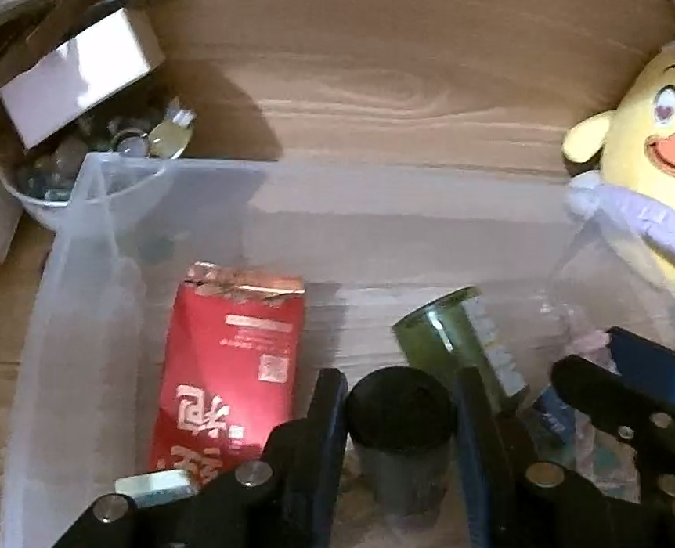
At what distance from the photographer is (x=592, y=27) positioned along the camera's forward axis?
0.27 metres

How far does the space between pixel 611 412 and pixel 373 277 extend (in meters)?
0.14

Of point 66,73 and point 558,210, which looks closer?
point 66,73

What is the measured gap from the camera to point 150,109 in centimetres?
22.9

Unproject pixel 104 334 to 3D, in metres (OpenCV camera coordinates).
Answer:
(-0.094, 0.024, 0.176)

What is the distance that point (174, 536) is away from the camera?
7.1 cm

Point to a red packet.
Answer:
[232, 359]

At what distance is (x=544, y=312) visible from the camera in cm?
26.3

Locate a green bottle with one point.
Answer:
(444, 336)

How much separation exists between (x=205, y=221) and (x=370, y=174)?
7.4 centimetres

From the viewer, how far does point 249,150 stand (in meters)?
0.31

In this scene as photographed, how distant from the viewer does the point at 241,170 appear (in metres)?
0.19

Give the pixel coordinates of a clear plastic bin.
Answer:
(326, 195)

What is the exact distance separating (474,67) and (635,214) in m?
0.14

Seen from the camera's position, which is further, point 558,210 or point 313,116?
point 313,116

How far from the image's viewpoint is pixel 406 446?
100 millimetres

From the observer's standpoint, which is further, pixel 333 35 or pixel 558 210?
pixel 333 35

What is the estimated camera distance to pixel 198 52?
25.3cm

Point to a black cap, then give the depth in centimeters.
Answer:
(401,422), 10.4 centimeters

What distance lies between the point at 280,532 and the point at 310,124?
272 mm

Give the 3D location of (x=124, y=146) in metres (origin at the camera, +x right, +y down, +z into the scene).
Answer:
(-0.104, -0.059, 0.210)
